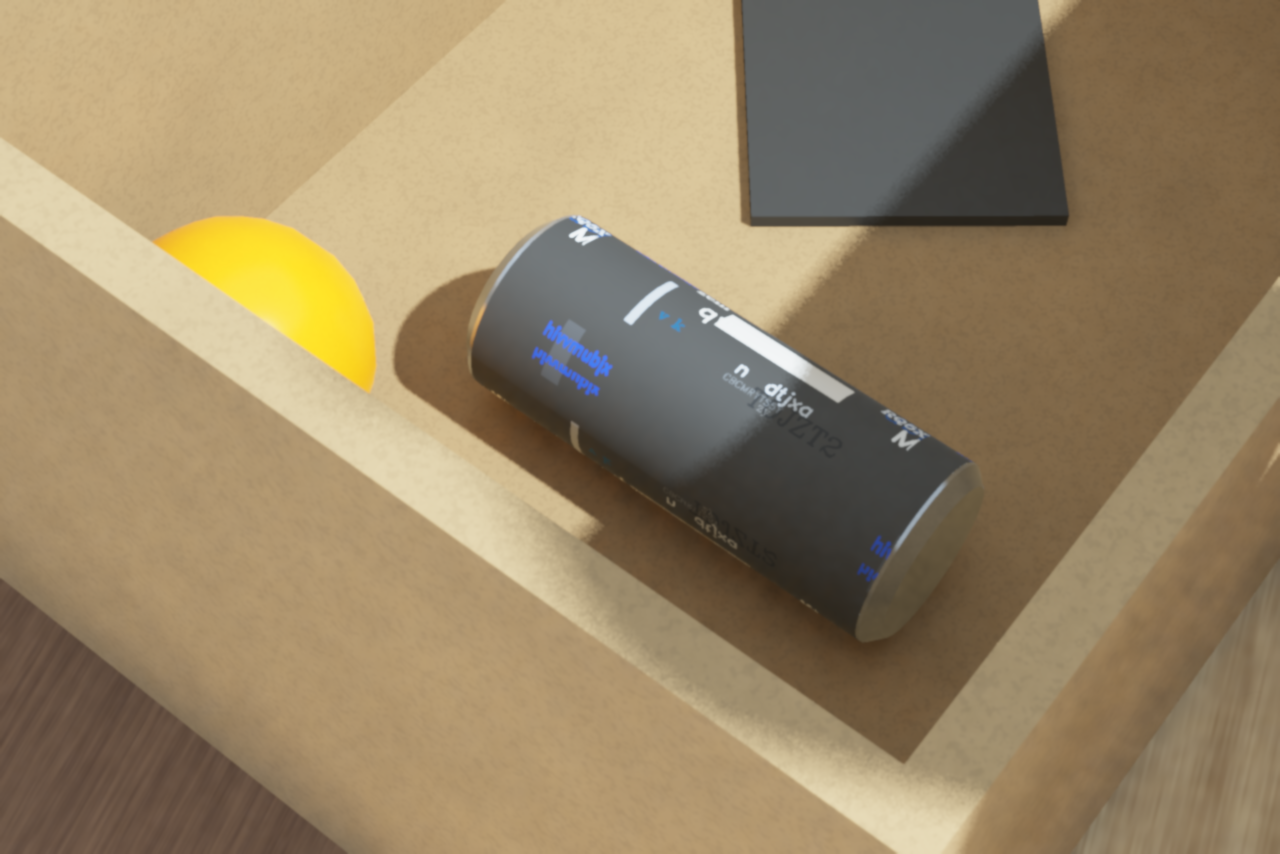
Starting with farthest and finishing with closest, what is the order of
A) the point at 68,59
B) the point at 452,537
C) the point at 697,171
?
1. the point at 697,171
2. the point at 68,59
3. the point at 452,537

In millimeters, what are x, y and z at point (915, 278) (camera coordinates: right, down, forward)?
(79, -43, 608)

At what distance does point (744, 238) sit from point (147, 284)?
299mm

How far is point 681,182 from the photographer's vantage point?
24.68 inches

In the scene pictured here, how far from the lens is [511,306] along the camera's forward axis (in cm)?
54.4

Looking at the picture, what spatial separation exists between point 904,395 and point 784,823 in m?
0.291

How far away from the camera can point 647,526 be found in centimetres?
56.5

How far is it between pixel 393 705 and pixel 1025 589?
0.703 feet

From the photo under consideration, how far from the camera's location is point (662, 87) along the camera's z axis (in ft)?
2.121

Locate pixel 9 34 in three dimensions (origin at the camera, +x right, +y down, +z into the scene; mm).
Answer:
(-145, -90, 487)

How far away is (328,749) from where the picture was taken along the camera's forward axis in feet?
1.501

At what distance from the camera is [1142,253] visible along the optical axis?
0.613 metres

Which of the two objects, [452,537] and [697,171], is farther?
[697,171]

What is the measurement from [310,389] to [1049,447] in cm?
29.8

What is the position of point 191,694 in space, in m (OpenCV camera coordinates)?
(-0.108, 0.064, 0.508)

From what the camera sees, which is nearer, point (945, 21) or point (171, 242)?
point (171, 242)

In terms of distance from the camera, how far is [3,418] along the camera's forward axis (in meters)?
0.439

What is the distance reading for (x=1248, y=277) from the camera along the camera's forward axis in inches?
23.97

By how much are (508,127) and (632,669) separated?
0.358 meters

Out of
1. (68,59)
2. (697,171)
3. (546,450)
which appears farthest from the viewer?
(697,171)

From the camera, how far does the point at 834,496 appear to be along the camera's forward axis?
0.512m

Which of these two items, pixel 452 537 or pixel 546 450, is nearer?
pixel 452 537

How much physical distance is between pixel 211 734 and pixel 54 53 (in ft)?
0.557
